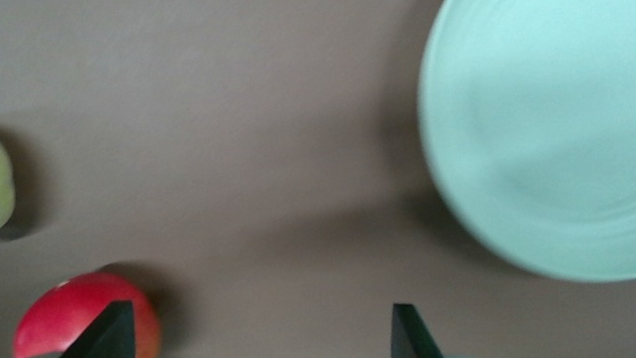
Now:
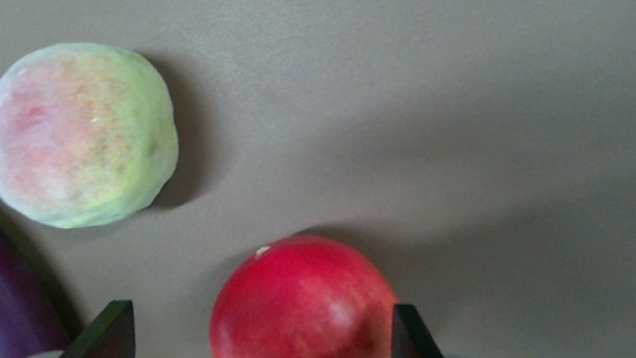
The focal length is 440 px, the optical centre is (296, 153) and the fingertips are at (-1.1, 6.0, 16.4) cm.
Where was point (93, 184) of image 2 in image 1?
out of view
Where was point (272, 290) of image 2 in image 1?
[54, 315]
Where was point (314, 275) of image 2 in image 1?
[82, 308]
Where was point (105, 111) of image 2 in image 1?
out of view
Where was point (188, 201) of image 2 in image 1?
[24, 235]
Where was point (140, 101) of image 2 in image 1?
out of view
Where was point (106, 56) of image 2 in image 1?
out of view
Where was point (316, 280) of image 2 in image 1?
[83, 311]
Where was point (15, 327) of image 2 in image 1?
out of view
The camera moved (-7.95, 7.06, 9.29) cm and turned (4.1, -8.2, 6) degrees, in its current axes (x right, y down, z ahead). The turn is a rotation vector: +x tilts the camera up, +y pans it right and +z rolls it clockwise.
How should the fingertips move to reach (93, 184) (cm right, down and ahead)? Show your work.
Match in image 1: out of view, so can't triangulate
Estimated depth ≈ 16.2 cm
Right of the camera = (x - centre x) · depth / focal length = (93 - 296) · 16.2 / 440 = -7.5 cm
Down from the camera = (y - centre y) · depth / focal length = (184 - 153) · 16.2 / 440 = 1.1 cm
Offset = (right, down, depth) - fingertips = (-7.5, 1.1, 16.2) - (-1.1, 6.0, 16.4) = (-6.4, -4.9, -0.2) cm
Between the fingers? no
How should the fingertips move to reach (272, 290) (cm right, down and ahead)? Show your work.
Match in image 1: (54, 315)
Lens distortion: small
Without the rotation = (54, 315) rotated by (-4.1, 8.2, -6) degrees = (143, 361)
Shift in x = 143 - 272 = -129 px
Pixels from centre = 143 - 296 = -153 px
Depth = (focal length · move right - pixels from centre · move ahead) / shift = (440 · (-7.95) - (-153) · 9.29) / (-129) = (-3498 - (-1421.37)) / (-129) = -2076.63 / (-129) = 16.1 cm
Right of the camera = (x - centre x) · depth / focal length = (272 - 296) · 16.1 / 440 = -0.9 cm
Down from the camera = (y - centre y) · depth / focal length = (290 - 153) · 16.1 / 440 = 5.0 cm
Offset = (right, down, depth) - fingertips = (-0.9, 5.0, 16.1) - (-1.1, 6.0, 16.4) = (0.2, -1.0, -0.3) cm
Between the fingers? yes
